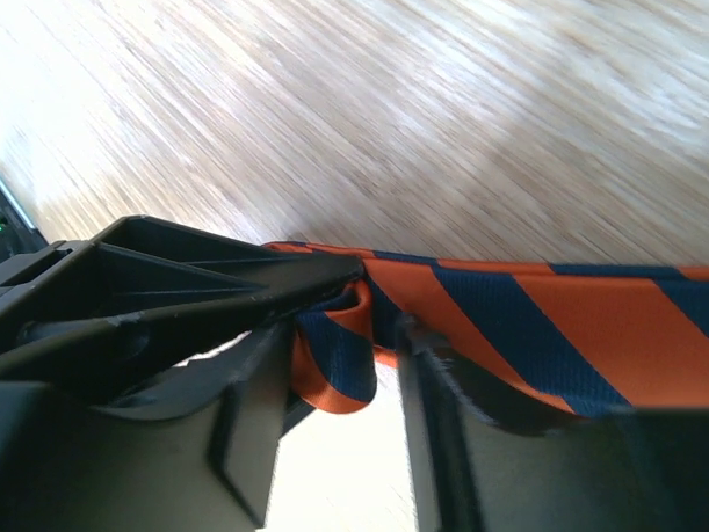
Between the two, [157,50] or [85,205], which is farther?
[85,205]

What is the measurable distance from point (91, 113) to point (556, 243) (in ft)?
0.875

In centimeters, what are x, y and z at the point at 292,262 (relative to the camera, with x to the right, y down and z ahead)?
(-2.1, -0.1, 15.2)

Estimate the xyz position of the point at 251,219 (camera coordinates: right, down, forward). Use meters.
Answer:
(-0.044, -0.020, 0.195)

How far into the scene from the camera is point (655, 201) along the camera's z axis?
0.098 metres

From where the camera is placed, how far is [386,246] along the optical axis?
0.495 feet

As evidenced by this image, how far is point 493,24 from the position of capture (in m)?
0.107

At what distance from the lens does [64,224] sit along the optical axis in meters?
0.361

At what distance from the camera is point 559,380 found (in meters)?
0.123

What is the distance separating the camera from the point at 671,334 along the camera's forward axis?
0.334 feet

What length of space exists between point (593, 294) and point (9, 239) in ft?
1.640

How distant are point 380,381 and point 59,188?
0.303m

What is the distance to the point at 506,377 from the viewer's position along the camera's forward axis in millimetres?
133

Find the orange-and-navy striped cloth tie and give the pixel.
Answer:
(525, 323)

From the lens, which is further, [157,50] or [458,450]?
[157,50]

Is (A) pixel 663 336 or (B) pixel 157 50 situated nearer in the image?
(A) pixel 663 336

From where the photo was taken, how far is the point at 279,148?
0.169 meters

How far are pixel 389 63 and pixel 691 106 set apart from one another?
7.3 cm
